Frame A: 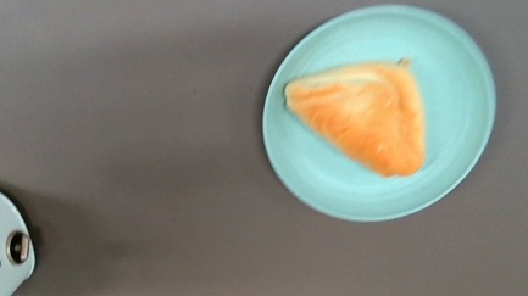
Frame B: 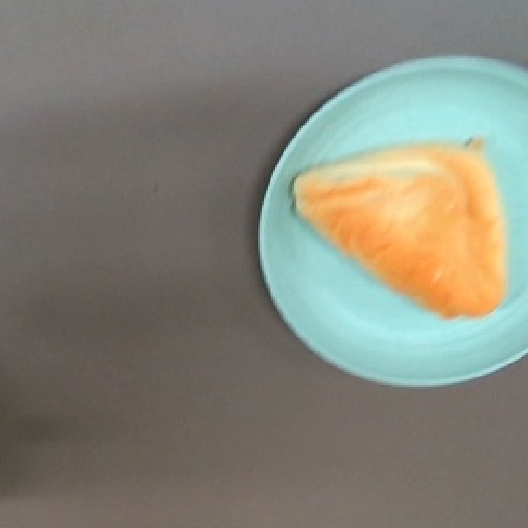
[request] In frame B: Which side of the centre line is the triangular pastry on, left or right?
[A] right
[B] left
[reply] [A] right
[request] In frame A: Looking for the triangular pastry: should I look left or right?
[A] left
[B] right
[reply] [B] right
